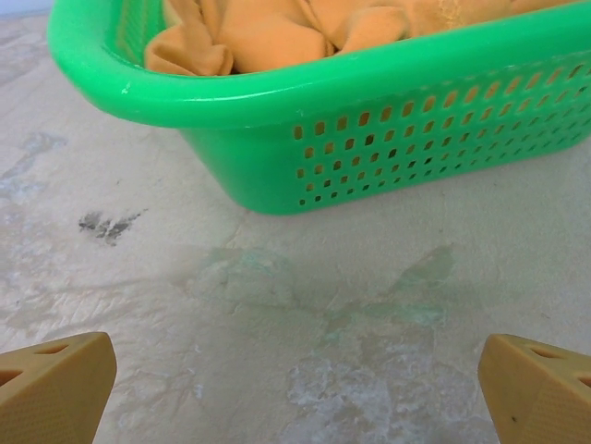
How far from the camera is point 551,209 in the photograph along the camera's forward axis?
17.1 centimetres

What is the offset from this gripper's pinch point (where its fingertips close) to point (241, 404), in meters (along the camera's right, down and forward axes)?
(-0.020, 0.034, 0.040)

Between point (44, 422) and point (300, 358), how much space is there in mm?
89

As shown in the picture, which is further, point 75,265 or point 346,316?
point 75,265

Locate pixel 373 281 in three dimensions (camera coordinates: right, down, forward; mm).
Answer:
(35, 27, 158)

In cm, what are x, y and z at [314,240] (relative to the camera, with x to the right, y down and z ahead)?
(1.0, 1.0, 17.3)

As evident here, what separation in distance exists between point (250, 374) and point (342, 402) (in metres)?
0.036

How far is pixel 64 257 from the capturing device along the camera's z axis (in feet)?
0.589

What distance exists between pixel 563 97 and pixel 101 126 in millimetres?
252

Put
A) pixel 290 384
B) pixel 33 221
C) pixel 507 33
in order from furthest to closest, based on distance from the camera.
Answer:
pixel 33 221, pixel 290 384, pixel 507 33

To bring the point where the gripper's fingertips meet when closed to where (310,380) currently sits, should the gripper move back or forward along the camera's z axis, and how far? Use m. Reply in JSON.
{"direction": "forward", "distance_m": 0.043}

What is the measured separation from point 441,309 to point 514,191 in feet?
0.253

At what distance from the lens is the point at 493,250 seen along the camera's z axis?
161mm

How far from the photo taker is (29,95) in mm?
268

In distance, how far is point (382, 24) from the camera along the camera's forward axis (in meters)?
0.109

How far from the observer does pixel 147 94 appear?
8.8cm

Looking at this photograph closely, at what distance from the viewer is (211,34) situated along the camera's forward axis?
0.737 feet

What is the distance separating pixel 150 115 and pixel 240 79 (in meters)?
0.024

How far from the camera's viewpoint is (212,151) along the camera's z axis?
0.128 m

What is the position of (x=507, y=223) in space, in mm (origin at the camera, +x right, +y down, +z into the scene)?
(100, 2, 169)

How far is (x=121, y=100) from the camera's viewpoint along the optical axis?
0.089 meters

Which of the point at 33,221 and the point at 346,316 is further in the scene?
the point at 33,221

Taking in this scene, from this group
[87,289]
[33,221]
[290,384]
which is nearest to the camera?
[290,384]

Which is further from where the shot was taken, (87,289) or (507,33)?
(87,289)

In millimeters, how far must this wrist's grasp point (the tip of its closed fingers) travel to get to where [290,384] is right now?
51

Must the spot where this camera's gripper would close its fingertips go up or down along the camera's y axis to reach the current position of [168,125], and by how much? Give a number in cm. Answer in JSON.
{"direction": "up", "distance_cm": 5.7}
